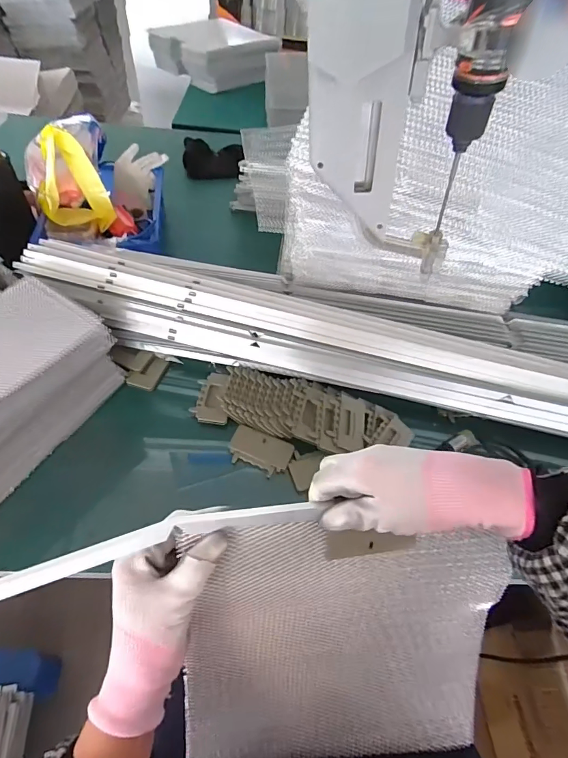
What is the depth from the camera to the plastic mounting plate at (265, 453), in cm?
57.0
